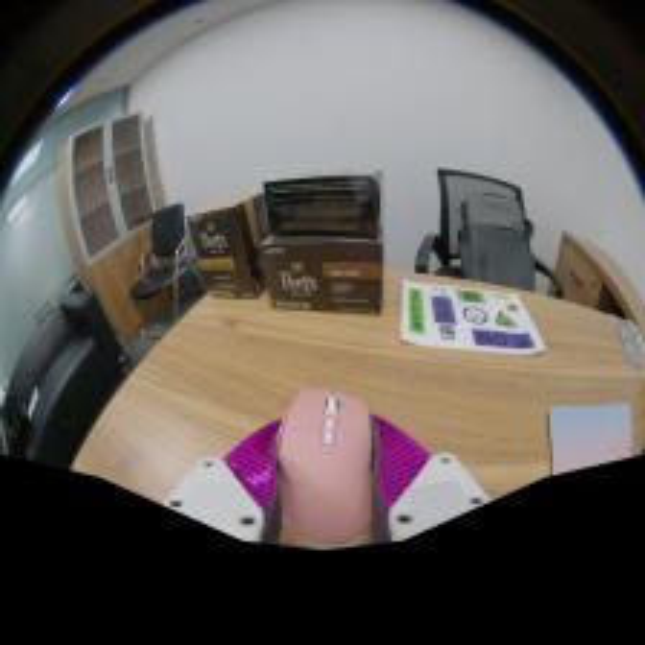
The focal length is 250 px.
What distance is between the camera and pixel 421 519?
0.052m

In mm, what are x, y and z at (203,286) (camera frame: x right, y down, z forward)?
(-1064, -313, 2046)

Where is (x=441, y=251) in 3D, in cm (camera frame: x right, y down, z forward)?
(51.5, -30.3, 97.8)

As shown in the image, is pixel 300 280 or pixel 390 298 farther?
pixel 390 298

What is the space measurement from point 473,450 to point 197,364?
0.311m

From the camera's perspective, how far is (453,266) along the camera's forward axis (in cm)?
101.1

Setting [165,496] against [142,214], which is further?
[142,214]

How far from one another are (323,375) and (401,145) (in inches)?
55.52

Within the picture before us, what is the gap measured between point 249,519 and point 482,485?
18.2 cm

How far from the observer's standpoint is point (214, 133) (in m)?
1.331

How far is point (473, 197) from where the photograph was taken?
2.498 ft

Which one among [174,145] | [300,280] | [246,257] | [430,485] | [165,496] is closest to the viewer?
[430,485]

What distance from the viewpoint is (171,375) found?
26.8 cm

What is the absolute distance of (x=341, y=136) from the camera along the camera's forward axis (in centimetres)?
117.4

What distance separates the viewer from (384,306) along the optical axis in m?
0.337

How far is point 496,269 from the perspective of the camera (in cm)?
74.9

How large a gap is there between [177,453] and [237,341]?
16.3 cm

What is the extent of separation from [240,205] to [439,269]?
0.953m

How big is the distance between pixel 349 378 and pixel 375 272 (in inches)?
4.95

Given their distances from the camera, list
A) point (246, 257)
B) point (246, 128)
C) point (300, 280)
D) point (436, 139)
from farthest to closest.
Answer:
point (246, 128), point (436, 139), point (246, 257), point (300, 280)

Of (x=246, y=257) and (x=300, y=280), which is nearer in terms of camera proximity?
(x=300, y=280)

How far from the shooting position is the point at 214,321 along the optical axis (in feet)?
1.152

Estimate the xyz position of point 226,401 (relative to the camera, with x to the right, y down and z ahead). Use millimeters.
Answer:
(-99, 81, 234)
